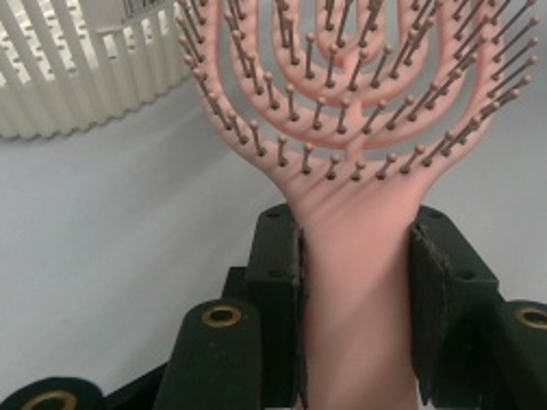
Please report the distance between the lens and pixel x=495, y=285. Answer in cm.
Depth: 7.2 cm.
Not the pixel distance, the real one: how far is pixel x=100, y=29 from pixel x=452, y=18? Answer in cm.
Around 13.0 cm.
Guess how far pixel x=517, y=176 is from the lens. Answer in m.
About 0.203 m from the camera.
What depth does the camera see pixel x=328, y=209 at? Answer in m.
I'd say 0.090 m.
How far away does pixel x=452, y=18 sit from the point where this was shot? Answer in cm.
I'd estimate 8.5 cm.
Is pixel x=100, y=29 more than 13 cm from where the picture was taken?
Yes.
